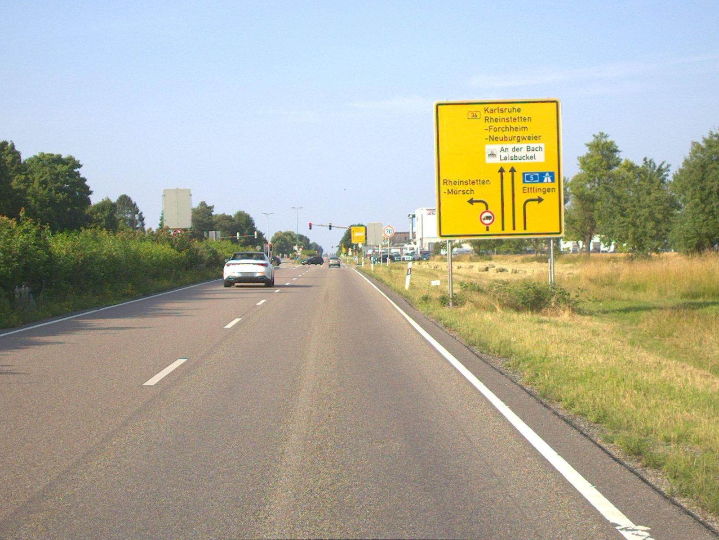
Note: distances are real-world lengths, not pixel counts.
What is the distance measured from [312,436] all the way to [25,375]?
644cm

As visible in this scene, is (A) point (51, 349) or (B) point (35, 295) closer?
(A) point (51, 349)

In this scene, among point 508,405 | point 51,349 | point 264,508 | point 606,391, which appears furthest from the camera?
point 51,349

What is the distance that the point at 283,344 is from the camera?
23.9m

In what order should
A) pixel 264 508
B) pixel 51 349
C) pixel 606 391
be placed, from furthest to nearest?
1. pixel 51 349
2. pixel 606 391
3. pixel 264 508

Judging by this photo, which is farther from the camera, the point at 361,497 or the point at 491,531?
the point at 361,497

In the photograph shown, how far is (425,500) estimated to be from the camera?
9347mm

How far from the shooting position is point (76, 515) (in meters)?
8.67

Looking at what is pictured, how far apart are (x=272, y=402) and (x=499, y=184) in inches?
876

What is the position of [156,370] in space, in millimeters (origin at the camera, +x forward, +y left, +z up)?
(18547, 2454, -1202)

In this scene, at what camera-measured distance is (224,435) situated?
1237 centimetres

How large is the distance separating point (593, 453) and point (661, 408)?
10.9ft

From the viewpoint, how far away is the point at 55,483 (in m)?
9.82

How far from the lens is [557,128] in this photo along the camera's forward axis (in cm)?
3649

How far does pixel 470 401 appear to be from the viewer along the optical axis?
15205 millimetres

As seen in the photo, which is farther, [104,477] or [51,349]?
[51,349]

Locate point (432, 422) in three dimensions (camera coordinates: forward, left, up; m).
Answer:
(13.45, -0.63, -1.32)

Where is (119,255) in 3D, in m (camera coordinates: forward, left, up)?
(40.87, 6.39, 0.37)

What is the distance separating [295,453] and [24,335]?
15.1 metres

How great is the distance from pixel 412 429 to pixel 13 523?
503 centimetres

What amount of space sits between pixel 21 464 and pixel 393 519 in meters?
3.20

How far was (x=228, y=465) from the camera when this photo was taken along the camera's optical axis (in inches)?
422

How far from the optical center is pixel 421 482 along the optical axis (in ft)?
33.2
